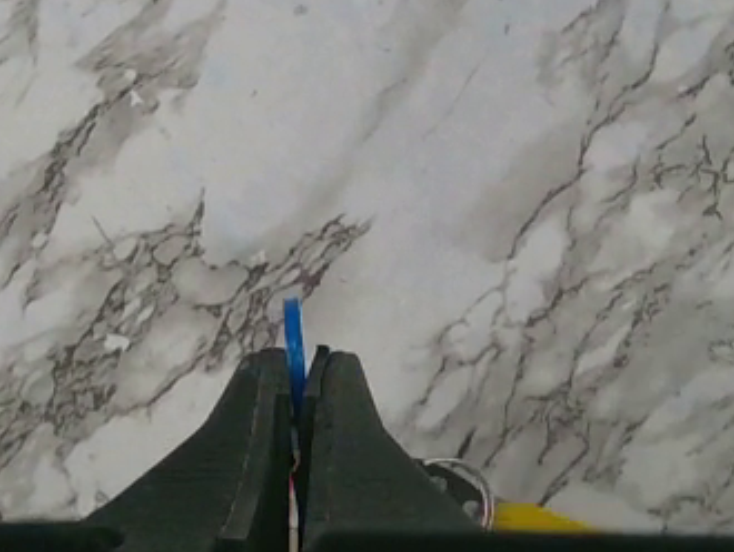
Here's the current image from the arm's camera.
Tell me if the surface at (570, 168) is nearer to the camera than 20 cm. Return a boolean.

false

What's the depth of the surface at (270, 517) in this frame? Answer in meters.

I'd say 0.079 m.

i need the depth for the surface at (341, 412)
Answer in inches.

About 4.4 in from the camera.

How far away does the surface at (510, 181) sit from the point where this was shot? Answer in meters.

Close to 0.279 m.

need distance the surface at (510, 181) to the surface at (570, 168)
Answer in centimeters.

I get 1.9 cm.

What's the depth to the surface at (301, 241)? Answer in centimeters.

Around 28.5 cm.

